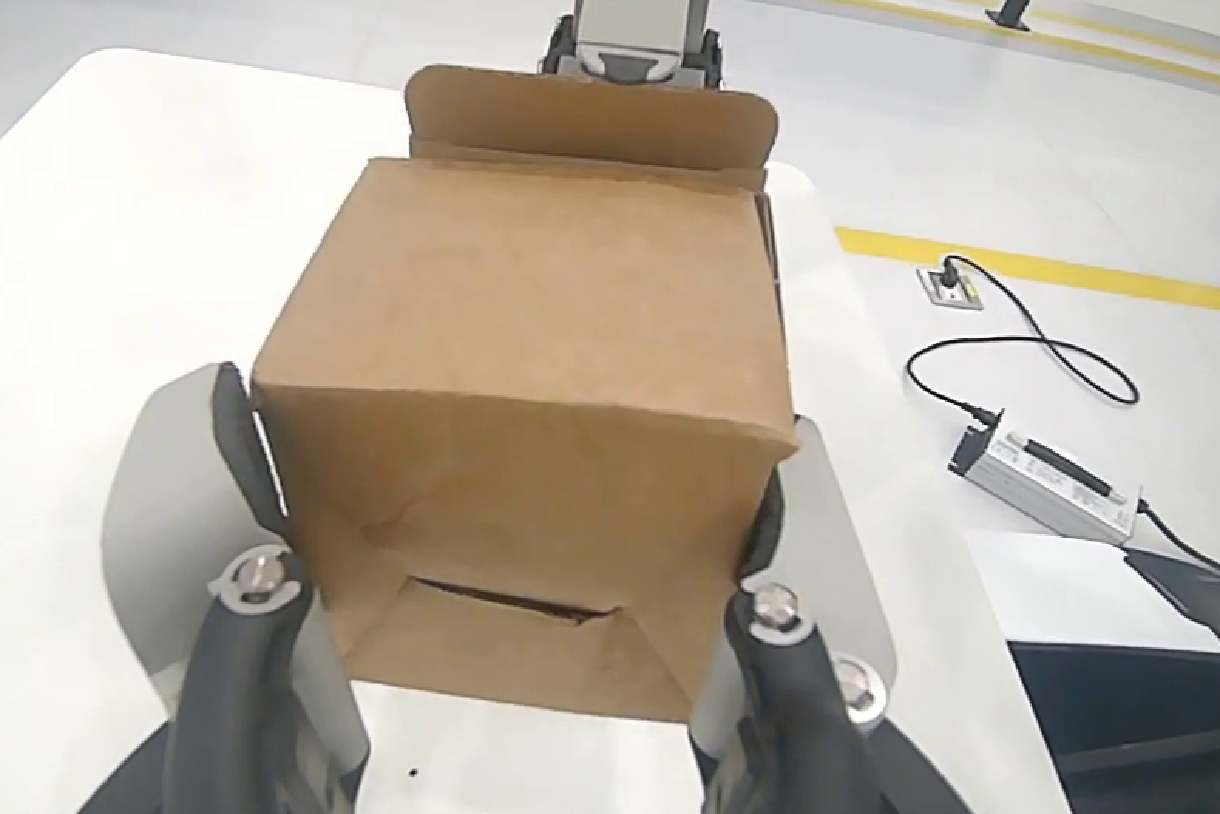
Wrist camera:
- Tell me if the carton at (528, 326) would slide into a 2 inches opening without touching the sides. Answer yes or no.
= no
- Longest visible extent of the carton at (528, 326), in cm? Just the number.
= 11.5
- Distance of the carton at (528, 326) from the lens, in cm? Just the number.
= 10.5
